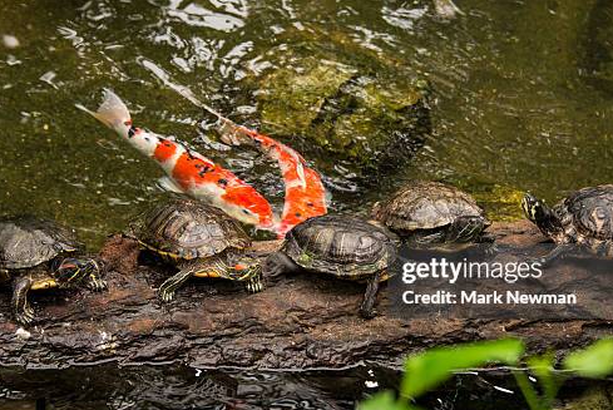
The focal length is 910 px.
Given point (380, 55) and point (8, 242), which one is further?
point (380, 55)

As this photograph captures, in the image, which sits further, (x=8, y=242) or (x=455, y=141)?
(x=455, y=141)

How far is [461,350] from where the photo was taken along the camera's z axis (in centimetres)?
114

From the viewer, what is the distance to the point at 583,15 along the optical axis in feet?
30.6

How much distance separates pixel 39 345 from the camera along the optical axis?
5048mm

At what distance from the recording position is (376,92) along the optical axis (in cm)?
783

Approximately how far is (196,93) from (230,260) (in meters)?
3.09

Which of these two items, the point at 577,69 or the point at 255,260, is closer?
the point at 255,260

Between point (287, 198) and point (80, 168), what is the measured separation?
5.62 ft

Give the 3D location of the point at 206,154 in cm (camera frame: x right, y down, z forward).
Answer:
(-82, -41, 738)

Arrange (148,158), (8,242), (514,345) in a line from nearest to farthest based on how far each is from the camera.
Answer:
(514,345) → (8,242) → (148,158)

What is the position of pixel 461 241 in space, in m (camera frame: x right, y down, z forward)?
(0.94, 0.22, 5.49)

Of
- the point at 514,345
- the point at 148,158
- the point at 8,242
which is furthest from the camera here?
the point at 148,158

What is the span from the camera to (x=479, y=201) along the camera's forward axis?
703 cm

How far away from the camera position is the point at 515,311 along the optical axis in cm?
540

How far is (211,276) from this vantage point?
5.15m

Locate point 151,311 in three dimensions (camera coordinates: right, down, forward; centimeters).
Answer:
(-89, 61, 520)

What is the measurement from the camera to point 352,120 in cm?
765

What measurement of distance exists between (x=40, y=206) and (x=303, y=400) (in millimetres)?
2831

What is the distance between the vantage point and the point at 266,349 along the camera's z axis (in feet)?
17.2

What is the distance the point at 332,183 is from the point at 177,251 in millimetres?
2404

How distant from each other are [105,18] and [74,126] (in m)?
1.63

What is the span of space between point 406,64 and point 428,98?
594mm
